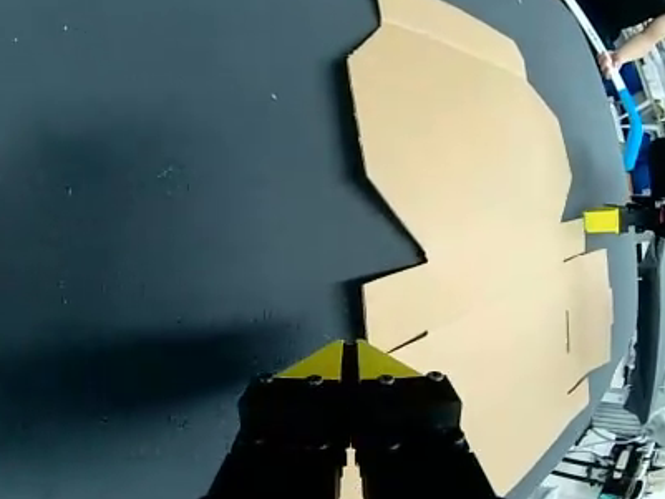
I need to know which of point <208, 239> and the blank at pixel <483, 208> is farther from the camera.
the blank at pixel <483, 208>
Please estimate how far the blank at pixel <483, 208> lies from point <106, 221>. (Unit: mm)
approximately 200 mm
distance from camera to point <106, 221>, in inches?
approximately 4.0 in
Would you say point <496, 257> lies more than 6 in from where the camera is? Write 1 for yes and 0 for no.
1
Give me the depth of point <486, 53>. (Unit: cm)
approximately 22.8 cm
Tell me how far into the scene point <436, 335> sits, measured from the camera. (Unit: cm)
approximately 17.5 cm
